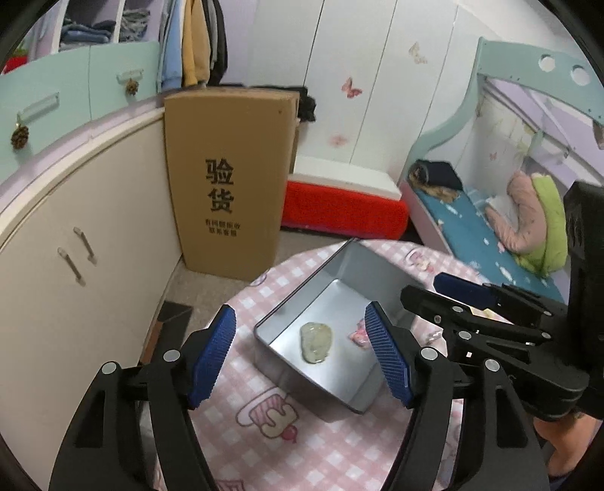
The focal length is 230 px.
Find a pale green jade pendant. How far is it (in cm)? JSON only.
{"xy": [316, 342], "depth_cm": 20.9}
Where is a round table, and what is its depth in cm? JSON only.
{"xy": [264, 434], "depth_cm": 14.6}
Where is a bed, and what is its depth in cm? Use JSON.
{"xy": [472, 230], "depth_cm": 105.6}
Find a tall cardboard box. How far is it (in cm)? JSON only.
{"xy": [227, 181], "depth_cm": 77.9}
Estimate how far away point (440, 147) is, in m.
1.273
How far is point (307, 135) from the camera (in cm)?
132.4
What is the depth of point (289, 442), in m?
0.144
